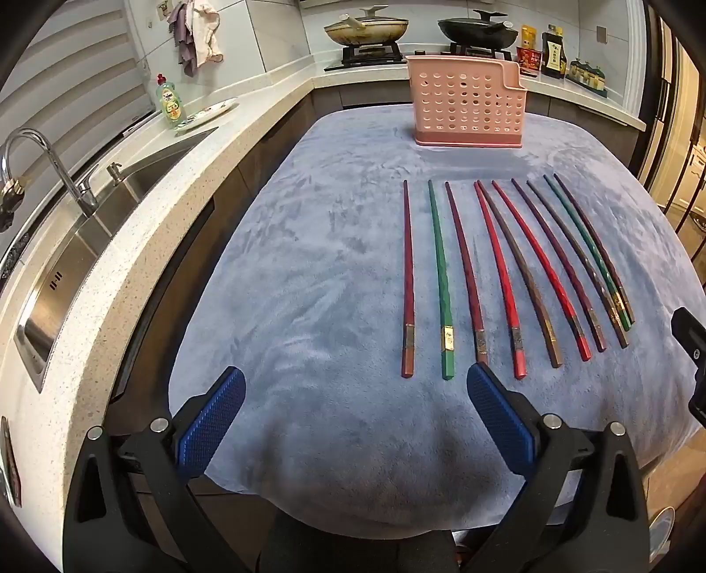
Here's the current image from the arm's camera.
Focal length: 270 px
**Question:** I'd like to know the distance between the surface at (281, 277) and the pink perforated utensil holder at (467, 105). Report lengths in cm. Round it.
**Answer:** 35 centimetres

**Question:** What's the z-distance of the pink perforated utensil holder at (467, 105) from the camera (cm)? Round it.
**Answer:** 31 centimetres

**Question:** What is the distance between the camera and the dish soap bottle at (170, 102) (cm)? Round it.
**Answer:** 60 centimetres

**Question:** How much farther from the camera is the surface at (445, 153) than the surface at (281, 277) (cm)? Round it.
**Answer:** 10 centimetres

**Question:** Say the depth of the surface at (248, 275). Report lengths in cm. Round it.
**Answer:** 26 centimetres

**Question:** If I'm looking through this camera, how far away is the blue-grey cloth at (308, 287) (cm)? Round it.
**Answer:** 24 centimetres

